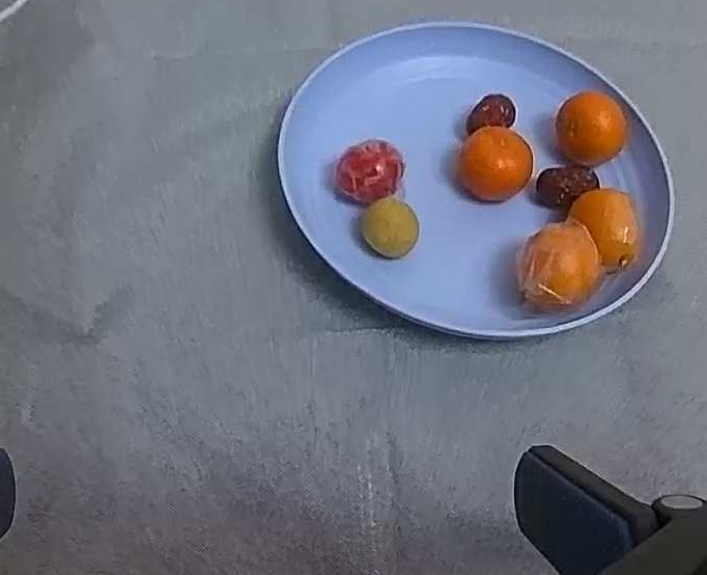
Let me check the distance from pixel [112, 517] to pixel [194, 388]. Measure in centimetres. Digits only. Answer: 6.6
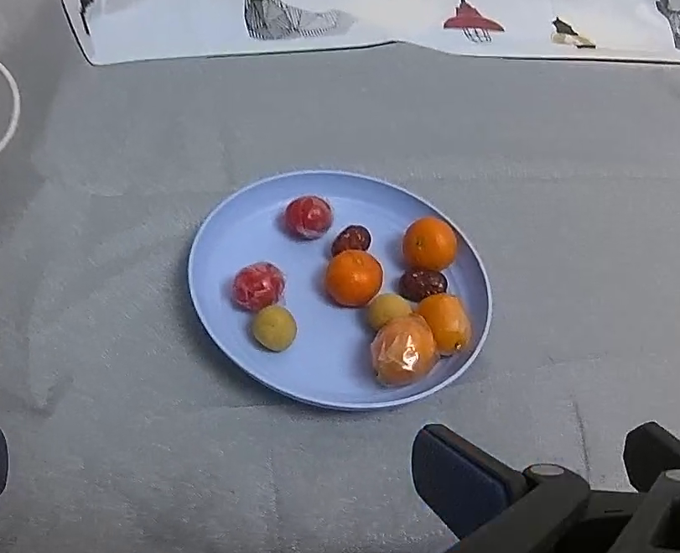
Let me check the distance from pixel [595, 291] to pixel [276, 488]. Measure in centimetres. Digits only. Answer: 28.4
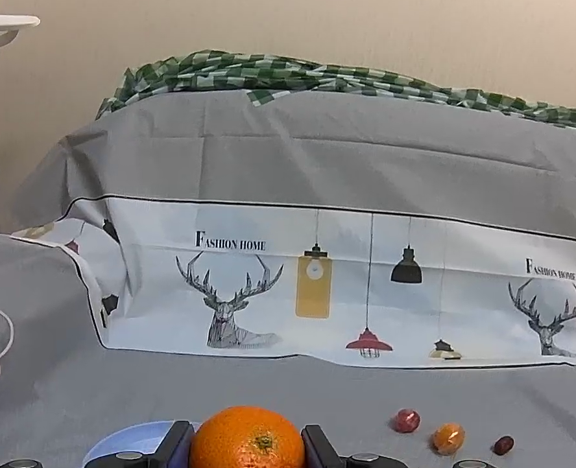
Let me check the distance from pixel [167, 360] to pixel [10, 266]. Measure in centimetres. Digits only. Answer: 28.0
